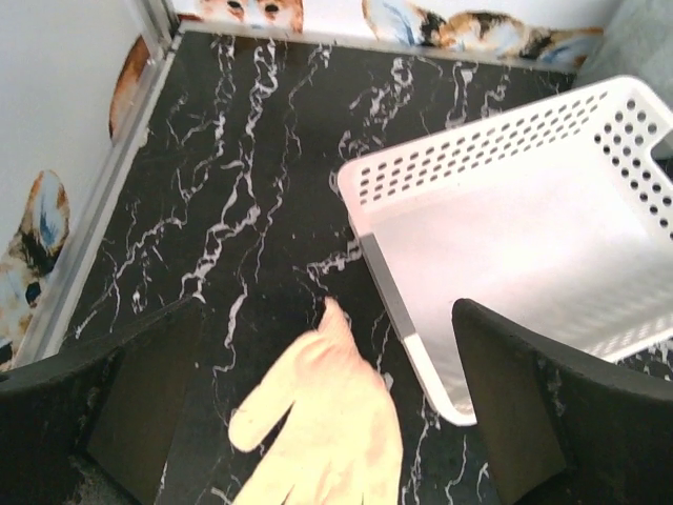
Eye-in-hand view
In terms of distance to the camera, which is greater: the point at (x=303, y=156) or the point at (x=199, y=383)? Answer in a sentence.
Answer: My answer is the point at (x=303, y=156).
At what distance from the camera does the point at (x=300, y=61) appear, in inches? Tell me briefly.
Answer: Around 19 inches.
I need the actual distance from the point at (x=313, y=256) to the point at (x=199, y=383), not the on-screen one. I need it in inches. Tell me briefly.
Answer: 6 inches
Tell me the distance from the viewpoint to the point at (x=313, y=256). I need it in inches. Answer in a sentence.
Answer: I'd estimate 15 inches.
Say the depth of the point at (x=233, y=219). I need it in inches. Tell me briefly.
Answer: 16 inches.
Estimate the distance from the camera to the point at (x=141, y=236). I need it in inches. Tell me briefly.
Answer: 16 inches from the camera.
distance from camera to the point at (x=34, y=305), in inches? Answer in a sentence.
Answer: Its depth is about 16 inches.
